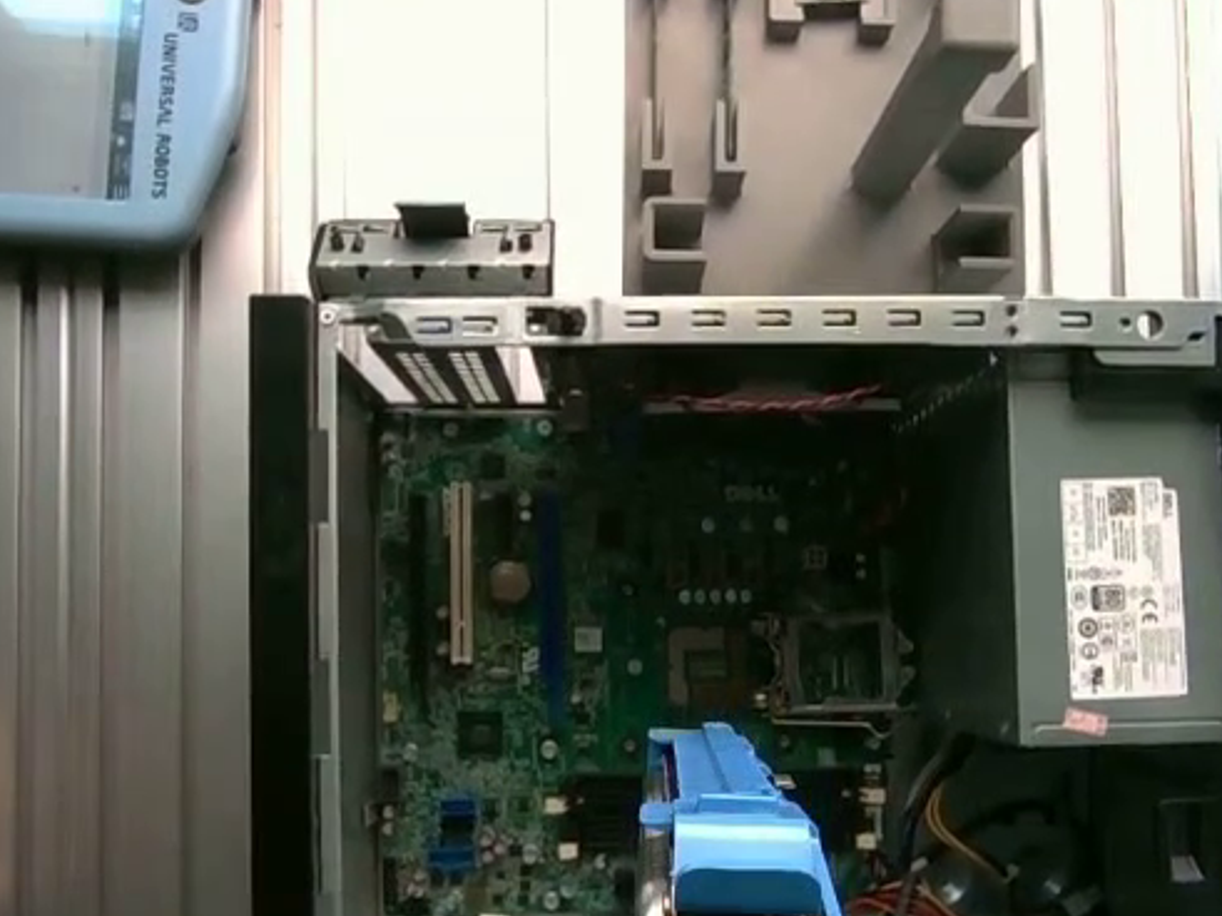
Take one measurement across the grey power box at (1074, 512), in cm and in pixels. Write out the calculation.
Real size ≈ 12.7 cm
Endpoints: (1072, 379), (1078, 742)
Size in pixels = √((1078 − 1072)² + (742 − 379)²) = 363 px
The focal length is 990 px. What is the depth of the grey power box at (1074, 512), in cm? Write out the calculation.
Distance = focal length × real size ÷ size in pixels = 990 × 12.7 ÷ 363 = 34.6 cm
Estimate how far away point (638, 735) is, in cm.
47.3
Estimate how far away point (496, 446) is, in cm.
47.5
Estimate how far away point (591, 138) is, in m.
0.504
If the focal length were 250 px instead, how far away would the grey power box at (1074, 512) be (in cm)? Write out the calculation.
Distance = focal length × real size ÷ size in pixels = 250 × 12.7 ÷ 363 = 8.7 cm
